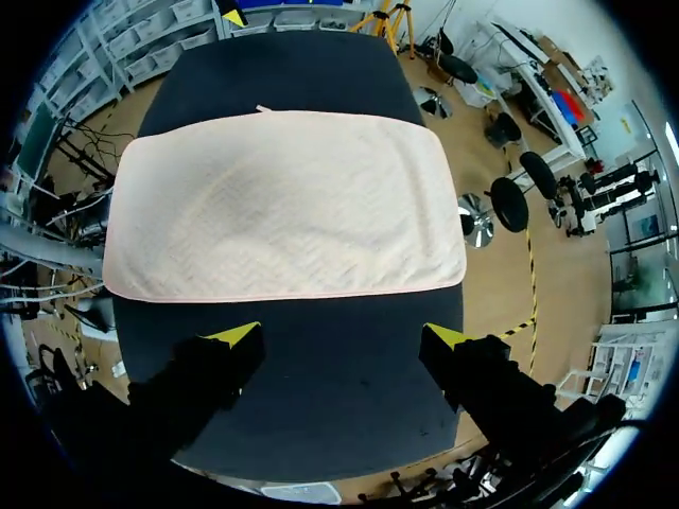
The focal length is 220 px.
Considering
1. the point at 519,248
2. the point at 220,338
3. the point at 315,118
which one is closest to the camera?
the point at 220,338

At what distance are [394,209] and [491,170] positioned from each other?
1.634m

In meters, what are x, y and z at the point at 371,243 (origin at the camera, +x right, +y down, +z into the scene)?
(0.042, -0.012, 0.345)

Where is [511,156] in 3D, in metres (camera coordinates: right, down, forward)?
(1.563, -0.883, 1.516)

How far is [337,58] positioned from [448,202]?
459 mm

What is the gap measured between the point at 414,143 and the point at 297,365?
0.445 metres

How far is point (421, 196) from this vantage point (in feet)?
1.216

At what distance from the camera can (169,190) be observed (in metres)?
0.309

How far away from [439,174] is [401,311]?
0.263m

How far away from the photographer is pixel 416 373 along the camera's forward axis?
0.328 metres

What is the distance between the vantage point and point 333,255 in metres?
0.334

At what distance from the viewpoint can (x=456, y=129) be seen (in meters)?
1.440

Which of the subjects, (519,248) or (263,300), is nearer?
(263,300)

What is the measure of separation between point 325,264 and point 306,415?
0.255m

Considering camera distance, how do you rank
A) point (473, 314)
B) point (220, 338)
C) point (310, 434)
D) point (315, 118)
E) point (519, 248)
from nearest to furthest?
point (220, 338), point (310, 434), point (315, 118), point (473, 314), point (519, 248)

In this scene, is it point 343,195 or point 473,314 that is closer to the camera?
point 343,195

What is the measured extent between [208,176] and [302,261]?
229mm

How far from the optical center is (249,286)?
30.9 centimetres

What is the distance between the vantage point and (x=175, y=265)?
0.294 m

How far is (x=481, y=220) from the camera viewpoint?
1.267 meters

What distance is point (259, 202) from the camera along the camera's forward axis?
13.01 inches

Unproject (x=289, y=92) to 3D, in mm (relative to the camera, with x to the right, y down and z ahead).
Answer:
(-118, -336, 378)
